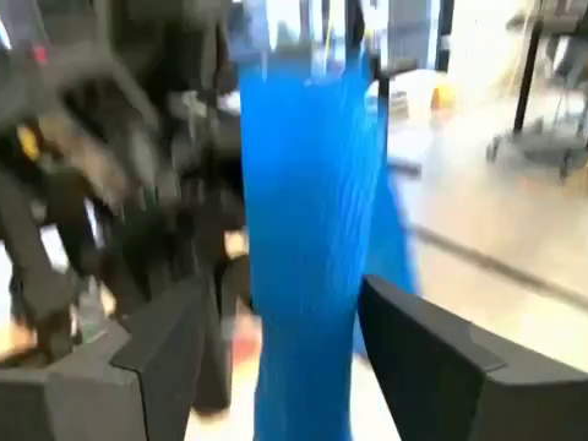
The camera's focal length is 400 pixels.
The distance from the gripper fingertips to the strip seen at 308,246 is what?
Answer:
about 2.3 centimeters
